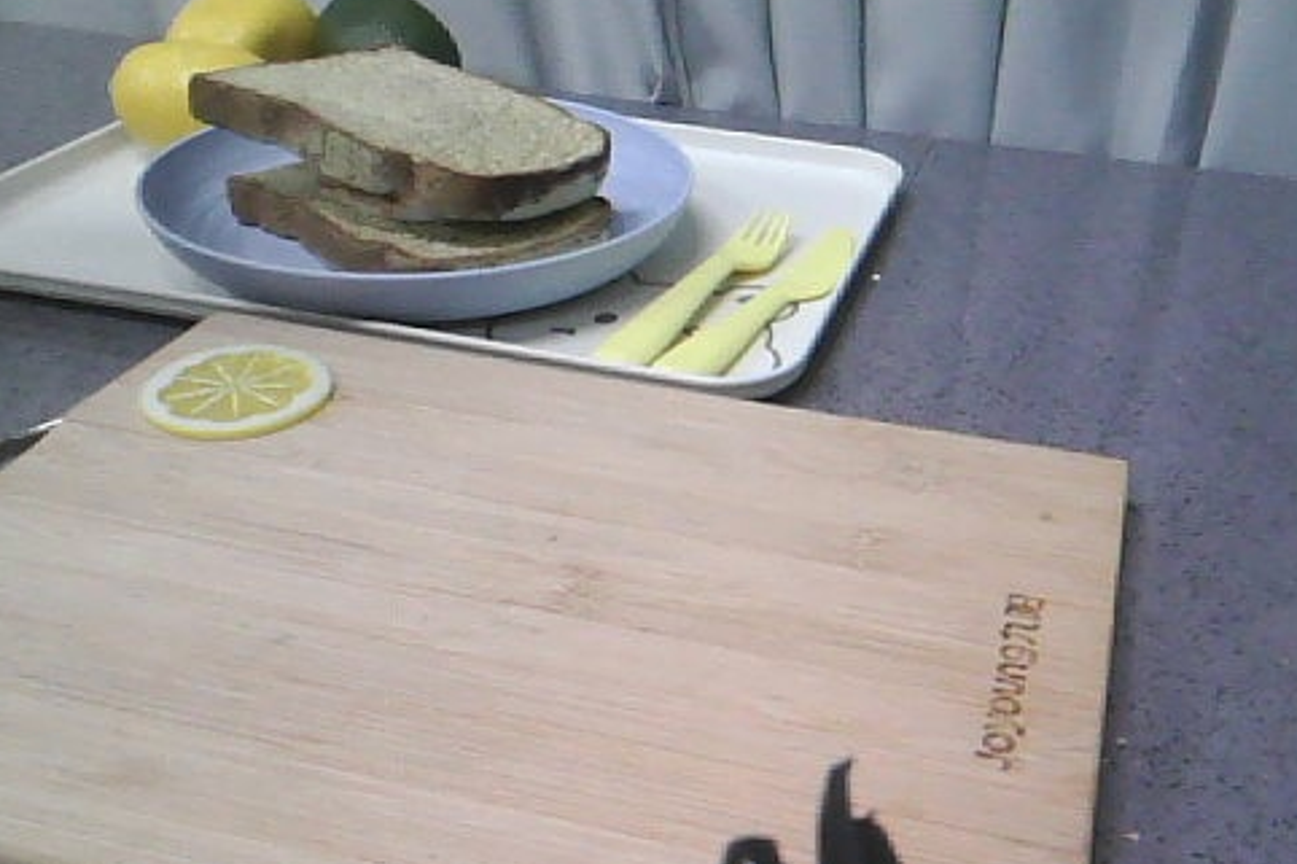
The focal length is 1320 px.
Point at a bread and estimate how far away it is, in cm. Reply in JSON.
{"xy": [407, 130], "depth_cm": 52.1}
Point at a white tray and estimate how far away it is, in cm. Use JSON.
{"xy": [49, 227], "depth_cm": 58.2}
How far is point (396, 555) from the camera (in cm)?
37.0
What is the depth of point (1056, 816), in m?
0.30
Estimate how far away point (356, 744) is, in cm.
31.0
